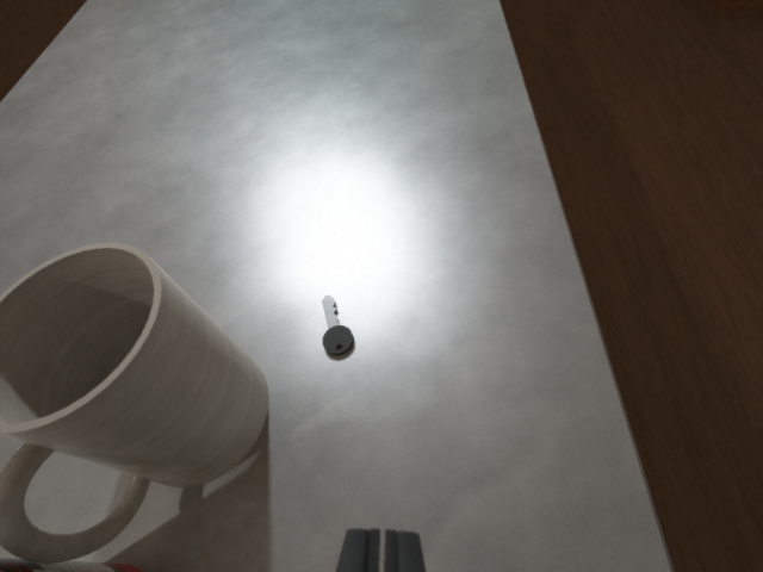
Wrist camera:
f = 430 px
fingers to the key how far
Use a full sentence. From the fingertips, the distance to the key comes to 17.4 centimeters.
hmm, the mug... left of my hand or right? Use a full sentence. In the photo, the mug is found to the left of the gripper.
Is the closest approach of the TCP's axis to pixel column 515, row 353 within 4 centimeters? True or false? False.
